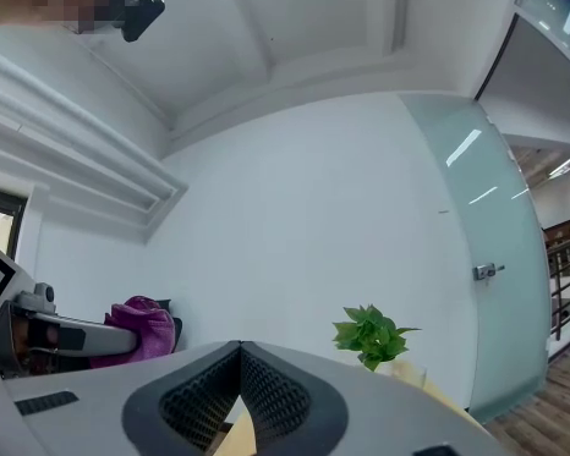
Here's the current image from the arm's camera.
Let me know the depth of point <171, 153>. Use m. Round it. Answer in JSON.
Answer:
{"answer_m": 1.69}
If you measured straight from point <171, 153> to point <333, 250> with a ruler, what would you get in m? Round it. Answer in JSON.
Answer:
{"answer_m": 1.83}
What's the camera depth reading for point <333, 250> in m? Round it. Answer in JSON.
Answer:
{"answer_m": 1.09}
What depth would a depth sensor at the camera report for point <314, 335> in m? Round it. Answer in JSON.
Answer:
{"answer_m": 0.96}
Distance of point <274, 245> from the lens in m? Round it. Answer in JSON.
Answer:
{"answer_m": 1.17}
